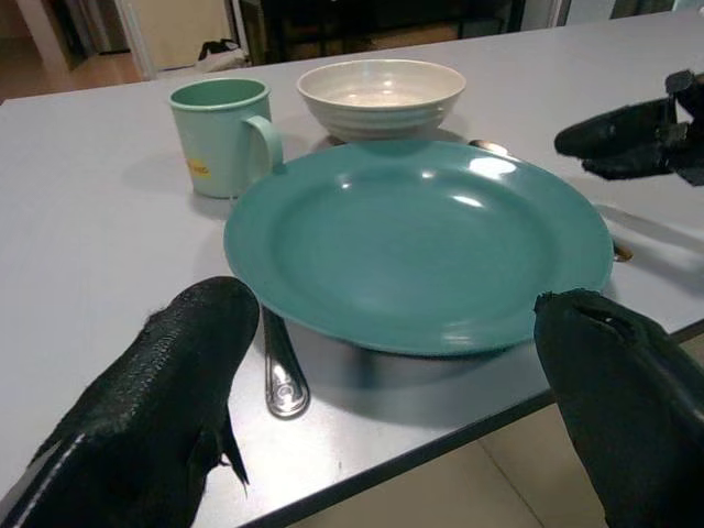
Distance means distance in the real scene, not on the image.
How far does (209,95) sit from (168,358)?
1.179ft

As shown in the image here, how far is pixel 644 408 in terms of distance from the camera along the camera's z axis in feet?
0.216

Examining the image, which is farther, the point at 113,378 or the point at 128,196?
the point at 128,196

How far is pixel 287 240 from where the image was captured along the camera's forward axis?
29.6 cm

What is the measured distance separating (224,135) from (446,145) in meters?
0.173

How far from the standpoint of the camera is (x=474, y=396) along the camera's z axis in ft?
0.727

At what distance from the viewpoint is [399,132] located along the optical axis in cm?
38.4

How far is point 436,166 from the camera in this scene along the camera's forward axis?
1.161ft

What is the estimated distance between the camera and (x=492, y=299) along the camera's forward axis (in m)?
0.257

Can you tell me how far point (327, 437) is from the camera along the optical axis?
208mm

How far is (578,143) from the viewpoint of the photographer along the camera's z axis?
29.8 cm

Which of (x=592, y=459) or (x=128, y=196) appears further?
(x=128, y=196)

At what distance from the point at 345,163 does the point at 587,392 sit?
0.302 metres

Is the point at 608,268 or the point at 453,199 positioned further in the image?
the point at 453,199

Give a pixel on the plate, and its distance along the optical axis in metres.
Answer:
(418, 243), 0.302 metres

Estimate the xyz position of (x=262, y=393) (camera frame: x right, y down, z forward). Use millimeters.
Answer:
(-47, 65, 226)

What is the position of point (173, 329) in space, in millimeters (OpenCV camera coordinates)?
(-30, 11, 74)

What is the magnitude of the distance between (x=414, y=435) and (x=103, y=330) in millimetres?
192
